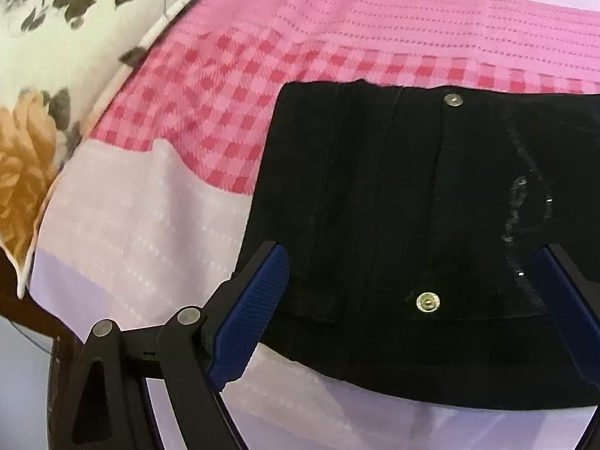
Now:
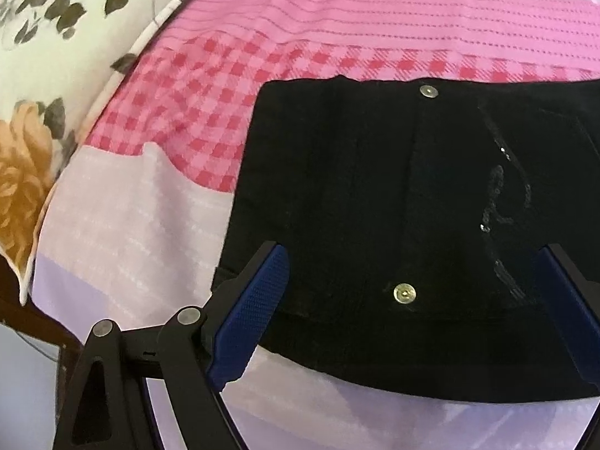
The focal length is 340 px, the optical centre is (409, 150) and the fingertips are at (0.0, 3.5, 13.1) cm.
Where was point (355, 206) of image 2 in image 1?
[377, 212]
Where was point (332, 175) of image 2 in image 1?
[353, 180]
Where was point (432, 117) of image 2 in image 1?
[455, 125]
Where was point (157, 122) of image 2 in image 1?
[167, 119]
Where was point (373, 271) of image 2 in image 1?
[376, 273]
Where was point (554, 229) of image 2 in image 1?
[568, 237]
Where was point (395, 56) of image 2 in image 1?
[413, 61]
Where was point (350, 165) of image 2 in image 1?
[371, 170]
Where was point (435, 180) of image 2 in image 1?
[457, 188]
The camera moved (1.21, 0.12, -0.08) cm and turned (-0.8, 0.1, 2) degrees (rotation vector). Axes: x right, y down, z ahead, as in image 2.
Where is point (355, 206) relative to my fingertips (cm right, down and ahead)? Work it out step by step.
Same point in image 1: (377, 212)
Lens distortion: small
Without the rotation = (377, 212) rotated by (0.8, -0.1, -2) degrees = (379, 208)
Disparity in x = 379 - 355 = 24 px
Pixels from centre = 379 - 409 = -30 px
Depth = (focal length * move right - pixels from centre * move ahead) / disparity = (340 * 1.21 - (-30) * (-0.08)) / 24 = (411.4 - 2.4) / 24 = 409 / 24 = 17.0 cm
Right of the camera = (x - centre x) * depth / focal length = (355 - 409) * 17.0 / 340 = -2.7 cm
Down from the camera = (y - centre y) * depth / focal length = (206 - 150) * 17.0 / 340 = 2.8 cm
Offset = (right, down, depth) - fingertips = (-2.7, 2.8, 17.0) - (0.0, 3.5, 13.1) = (-2.7, -0.7, 3.9) cm
Between the fingers? no
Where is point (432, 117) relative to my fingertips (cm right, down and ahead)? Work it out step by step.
Same point in image 1: (455, 125)
Lens distortion: small
Without the rotation = (455, 125) rotated by (0.8, -0.1, -2) degrees = (453, 119)
Disparity in x = 453 - 432 = 21 px
Pixels from centre = 453 - 409 = 44 px
Depth = (focal length * move right - pixels from centre * move ahead) / disparity = (340 * 1.21 - 44 * (-0.08)) / 21 = (411.4 - (-3.52)) / 21 = 414.92 / 21 = 19.8 cm
Right of the camera = (x - centre x) * depth / focal length = (432 - 409) * 19.8 / 340 = 1.3 cm
Down from the camera = (y - centre y) * depth / focal length = (117 - 150) * 19.8 / 340 = -1.9 cm
Offset = (right, down, depth) - fingertips = (1.3, -1.9, 19.8) - (0.0, 3.5, 13.1) = (1.3, -5.4, 6.7) cm
Between the fingers? no
